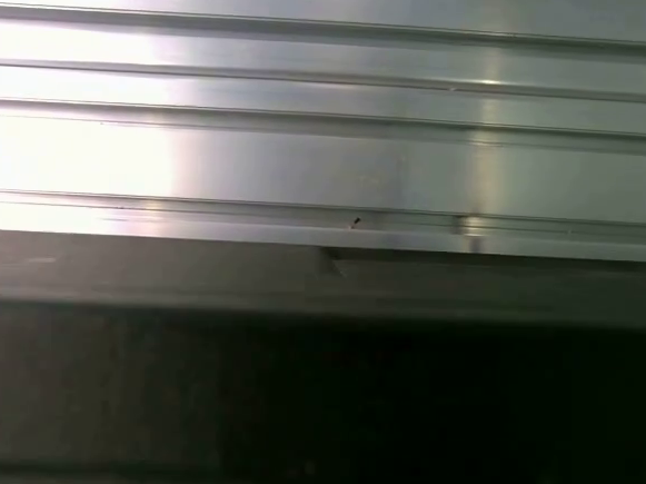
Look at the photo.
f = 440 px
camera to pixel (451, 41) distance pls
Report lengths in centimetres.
19.7cm

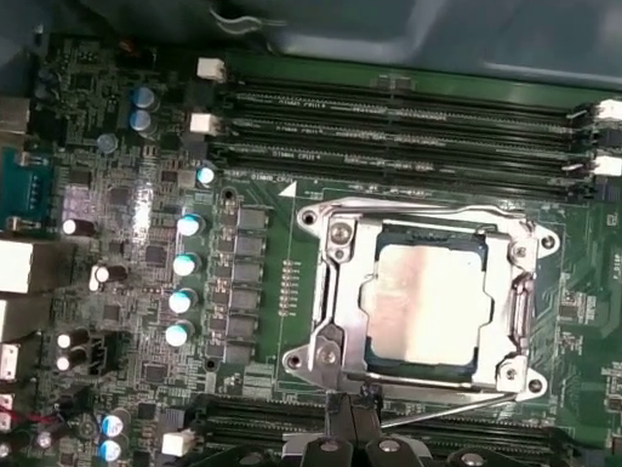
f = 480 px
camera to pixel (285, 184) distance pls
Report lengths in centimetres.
18.9cm

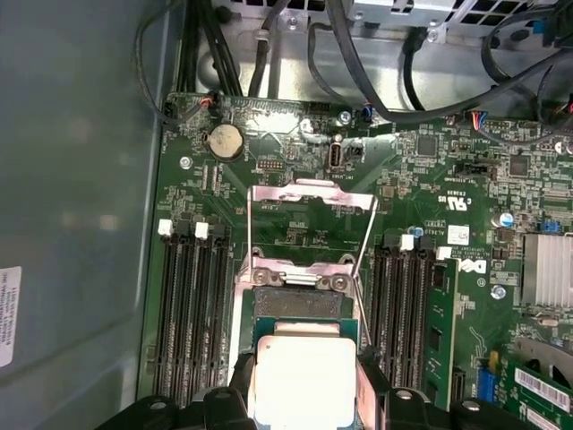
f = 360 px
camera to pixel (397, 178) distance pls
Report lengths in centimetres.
21.7cm

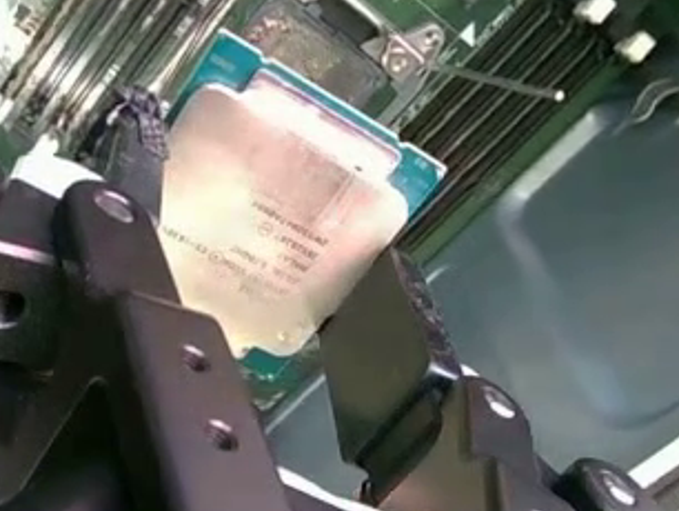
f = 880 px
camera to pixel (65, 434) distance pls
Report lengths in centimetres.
9.0cm

